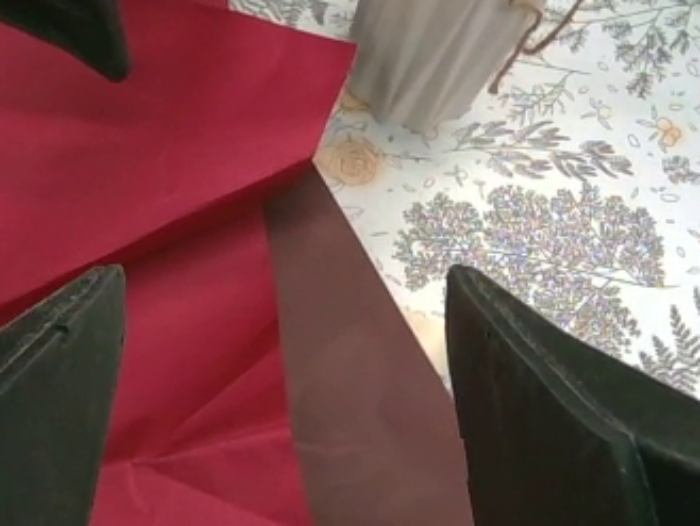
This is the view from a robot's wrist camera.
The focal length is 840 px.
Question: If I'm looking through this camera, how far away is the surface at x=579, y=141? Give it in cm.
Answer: 49.8

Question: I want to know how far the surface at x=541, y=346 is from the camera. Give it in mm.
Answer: 107

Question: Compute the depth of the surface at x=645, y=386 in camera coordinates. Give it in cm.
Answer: 9.5

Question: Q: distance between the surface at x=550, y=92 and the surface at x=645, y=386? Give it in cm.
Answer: 43.0

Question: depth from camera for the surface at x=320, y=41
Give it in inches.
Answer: 15.8

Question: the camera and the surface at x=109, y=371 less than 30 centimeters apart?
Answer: Yes.

